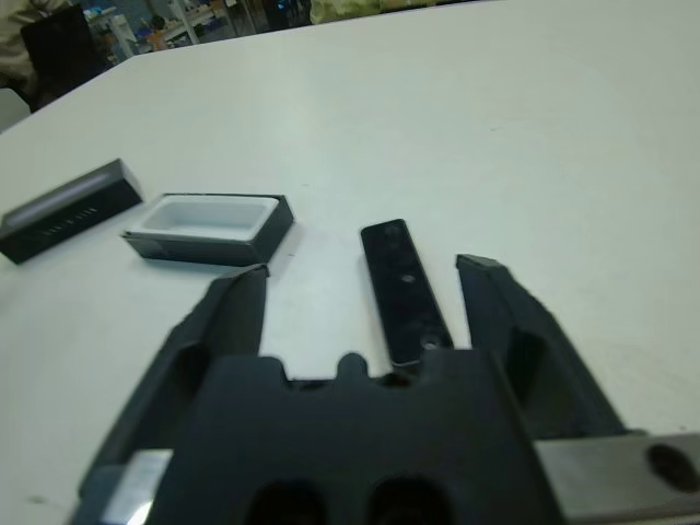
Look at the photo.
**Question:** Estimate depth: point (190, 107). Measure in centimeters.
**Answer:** 42.2 cm

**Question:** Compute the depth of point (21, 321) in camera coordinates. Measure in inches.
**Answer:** 8.2 in

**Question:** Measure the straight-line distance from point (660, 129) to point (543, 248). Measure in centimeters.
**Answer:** 14.8 cm

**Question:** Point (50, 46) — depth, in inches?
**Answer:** 56.1 in

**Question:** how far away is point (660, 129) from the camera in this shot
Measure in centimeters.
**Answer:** 21.7 cm

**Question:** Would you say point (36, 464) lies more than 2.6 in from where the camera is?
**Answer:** Yes

